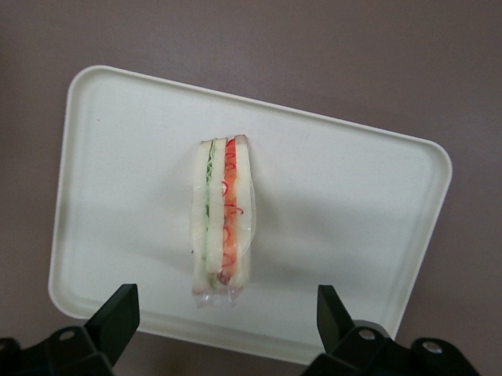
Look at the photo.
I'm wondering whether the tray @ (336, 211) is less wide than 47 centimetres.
yes
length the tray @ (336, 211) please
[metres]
0.390 metres
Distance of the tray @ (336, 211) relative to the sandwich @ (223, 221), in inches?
5.1 inches
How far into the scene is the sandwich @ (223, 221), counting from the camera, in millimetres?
247 millimetres
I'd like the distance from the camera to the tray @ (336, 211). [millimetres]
315 millimetres
